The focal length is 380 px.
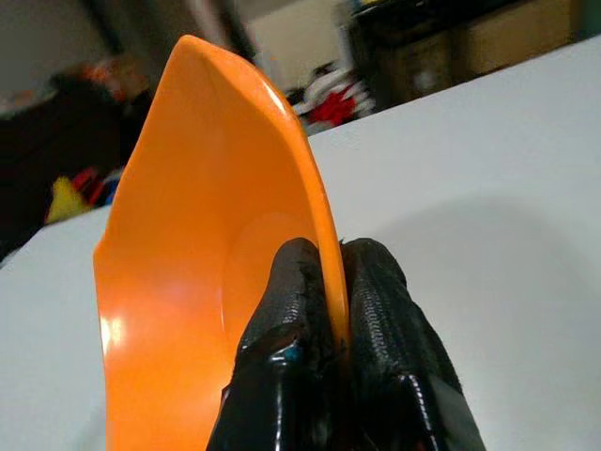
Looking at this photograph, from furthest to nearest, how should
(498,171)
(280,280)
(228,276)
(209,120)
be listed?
1. (498,171)
2. (228,276)
3. (209,120)
4. (280,280)

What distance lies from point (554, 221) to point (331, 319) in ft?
0.843

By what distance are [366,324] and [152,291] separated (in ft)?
0.548

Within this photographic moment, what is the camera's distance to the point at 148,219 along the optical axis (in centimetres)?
19.0

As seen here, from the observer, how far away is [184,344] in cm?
19.5

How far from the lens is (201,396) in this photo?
0.185 meters

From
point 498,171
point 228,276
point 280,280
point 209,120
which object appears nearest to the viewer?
point 280,280

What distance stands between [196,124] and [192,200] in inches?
1.80

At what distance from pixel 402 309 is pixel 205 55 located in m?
0.086

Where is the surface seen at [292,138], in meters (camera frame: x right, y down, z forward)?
(-0.002, -0.017, 0.080)

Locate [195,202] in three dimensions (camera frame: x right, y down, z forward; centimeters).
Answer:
(-4.9, -0.9, 17.6)

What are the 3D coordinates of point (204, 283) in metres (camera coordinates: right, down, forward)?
(-0.049, 0.031, 0.194)

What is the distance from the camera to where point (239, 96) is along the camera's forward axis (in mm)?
99

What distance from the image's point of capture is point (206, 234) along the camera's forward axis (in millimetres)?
184

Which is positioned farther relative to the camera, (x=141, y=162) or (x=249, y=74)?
(x=141, y=162)

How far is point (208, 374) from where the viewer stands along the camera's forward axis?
0.187 m

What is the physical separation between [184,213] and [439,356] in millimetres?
147

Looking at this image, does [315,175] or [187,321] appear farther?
[187,321]

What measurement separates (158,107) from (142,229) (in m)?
0.074

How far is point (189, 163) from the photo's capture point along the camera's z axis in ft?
0.531

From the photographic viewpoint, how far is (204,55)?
0.107 meters

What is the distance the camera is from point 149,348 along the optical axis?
19.8cm
